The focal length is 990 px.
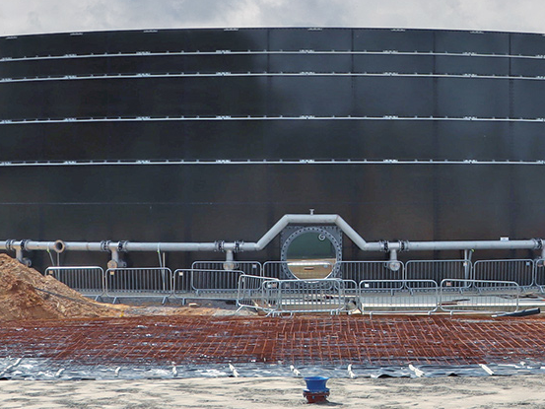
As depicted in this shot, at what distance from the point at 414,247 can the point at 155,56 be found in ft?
33.0

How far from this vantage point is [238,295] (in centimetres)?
2776

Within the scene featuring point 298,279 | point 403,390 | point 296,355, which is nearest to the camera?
point 403,390

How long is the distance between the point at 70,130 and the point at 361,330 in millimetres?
14595

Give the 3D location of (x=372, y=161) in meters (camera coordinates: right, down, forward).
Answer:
(3.10, -1.35, 30.66)

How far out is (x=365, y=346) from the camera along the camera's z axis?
18.8 meters

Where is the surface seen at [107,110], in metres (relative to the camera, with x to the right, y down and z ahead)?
(-5.18, -2.95, 31.45)

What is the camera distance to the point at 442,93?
102 ft

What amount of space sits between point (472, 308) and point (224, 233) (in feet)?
28.2

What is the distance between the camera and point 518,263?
31200mm

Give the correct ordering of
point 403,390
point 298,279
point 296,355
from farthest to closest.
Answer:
1. point 298,279
2. point 296,355
3. point 403,390

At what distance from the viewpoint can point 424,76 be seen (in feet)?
102

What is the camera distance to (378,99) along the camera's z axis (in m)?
30.7

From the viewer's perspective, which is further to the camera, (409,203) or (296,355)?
(409,203)

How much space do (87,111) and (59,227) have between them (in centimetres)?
381

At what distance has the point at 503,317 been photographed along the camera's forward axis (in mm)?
24389

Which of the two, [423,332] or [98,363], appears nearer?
[98,363]

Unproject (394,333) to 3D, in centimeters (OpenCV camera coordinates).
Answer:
(255, 269, 2045)

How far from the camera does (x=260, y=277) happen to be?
91.6 ft

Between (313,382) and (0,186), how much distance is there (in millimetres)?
21612

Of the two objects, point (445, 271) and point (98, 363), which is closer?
point (98, 363)

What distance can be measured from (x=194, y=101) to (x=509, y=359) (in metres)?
16.3

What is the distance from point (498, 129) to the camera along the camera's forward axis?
103ft
